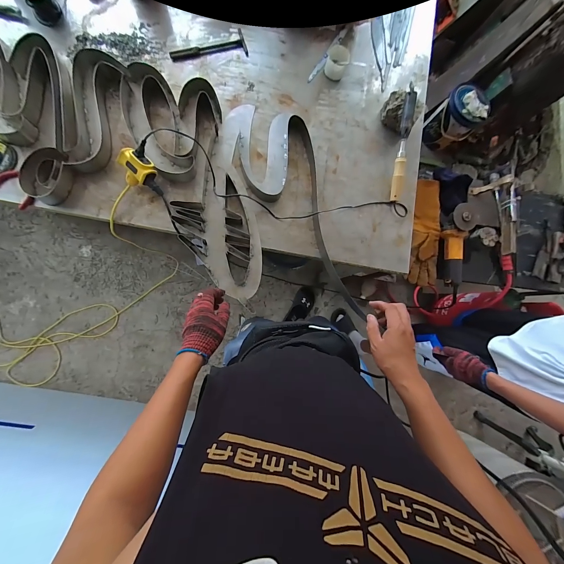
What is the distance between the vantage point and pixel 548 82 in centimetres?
122.5

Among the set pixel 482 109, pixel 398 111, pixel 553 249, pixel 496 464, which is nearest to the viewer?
pixel 398 111

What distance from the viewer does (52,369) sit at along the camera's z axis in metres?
1.31

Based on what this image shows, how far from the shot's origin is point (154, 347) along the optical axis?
1.38 meters

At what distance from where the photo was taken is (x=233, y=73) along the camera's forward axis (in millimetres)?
782

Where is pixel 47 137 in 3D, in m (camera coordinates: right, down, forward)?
(-0.647, -0.401, 0.727)

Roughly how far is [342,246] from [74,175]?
74.3cm

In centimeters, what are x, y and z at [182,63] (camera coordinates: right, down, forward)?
(-29.3, -64.4, 77.3)

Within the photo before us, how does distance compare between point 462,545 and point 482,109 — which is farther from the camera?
point 482,109

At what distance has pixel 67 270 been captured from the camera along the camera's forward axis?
135.5cm

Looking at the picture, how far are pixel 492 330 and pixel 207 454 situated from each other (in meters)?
1.33

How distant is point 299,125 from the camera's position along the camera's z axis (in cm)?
79.3

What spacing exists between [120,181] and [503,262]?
4.357 feet

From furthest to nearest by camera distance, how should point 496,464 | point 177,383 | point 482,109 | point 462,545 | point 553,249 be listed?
point 482,109 > point 496,464 > point 553,249 > point 177,383 > point 462,545

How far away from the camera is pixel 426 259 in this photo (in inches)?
37.70

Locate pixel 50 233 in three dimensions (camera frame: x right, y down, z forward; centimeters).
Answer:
(-119.7, -25.2, 136.0)

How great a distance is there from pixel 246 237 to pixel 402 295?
1160 mm

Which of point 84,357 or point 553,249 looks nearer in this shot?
point 553,249

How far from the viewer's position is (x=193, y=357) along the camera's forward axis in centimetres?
47.4

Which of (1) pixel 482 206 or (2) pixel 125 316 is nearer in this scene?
(1) pixel 482 206

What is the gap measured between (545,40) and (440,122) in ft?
1.43

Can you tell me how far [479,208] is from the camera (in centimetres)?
100.8

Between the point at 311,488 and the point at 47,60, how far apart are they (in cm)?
106.3
